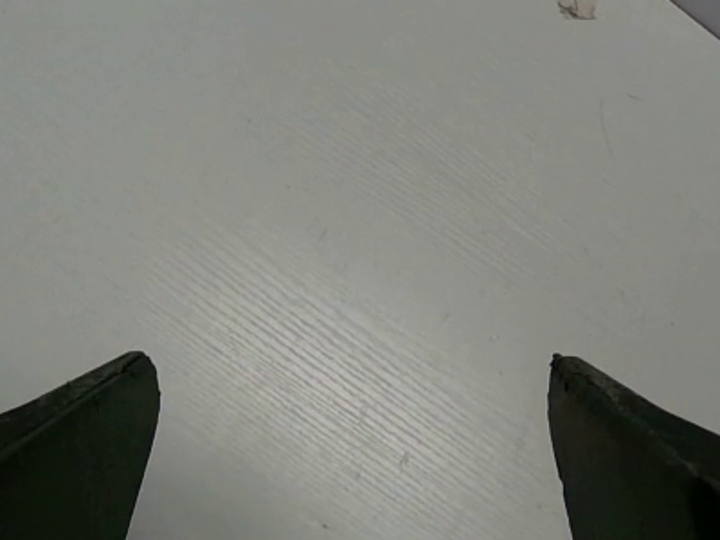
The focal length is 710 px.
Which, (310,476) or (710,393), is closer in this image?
(310,476)

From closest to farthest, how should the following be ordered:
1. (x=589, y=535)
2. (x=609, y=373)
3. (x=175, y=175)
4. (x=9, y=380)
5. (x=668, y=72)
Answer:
(x=589, y=535)
(x=9, y=380)
(x=175, y=175)
(x=609, y=373)
(x=668, y=72)

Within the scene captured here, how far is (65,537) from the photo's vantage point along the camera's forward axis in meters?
0.106

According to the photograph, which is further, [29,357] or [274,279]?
[274,279]

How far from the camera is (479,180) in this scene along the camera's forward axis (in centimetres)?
40.8

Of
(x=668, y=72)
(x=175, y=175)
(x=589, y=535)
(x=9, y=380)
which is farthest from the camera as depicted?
(x=668, y=72)

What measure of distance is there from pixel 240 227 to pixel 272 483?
13.0cm

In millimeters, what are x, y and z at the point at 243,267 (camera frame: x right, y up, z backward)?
(-60, 1, -366)

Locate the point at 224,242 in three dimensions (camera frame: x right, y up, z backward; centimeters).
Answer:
(-7.0, 1.4, -36.7)

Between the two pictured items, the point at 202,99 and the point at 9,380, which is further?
the point at 202,99

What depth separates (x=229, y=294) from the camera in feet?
1.184

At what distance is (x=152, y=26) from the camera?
38.4 centimetres

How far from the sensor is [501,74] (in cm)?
42.7

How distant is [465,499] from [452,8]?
0.286m

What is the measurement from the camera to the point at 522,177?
415 mm

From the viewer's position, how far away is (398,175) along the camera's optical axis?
39.7 centimetres

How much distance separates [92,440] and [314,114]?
301 mm

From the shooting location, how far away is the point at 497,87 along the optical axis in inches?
16.70

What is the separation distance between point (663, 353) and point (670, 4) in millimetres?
236

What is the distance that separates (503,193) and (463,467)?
0.512 ft

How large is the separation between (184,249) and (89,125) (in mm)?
80

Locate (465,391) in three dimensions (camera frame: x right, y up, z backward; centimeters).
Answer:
(5.7, -6.5, -37.7)

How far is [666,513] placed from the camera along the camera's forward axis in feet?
0.283
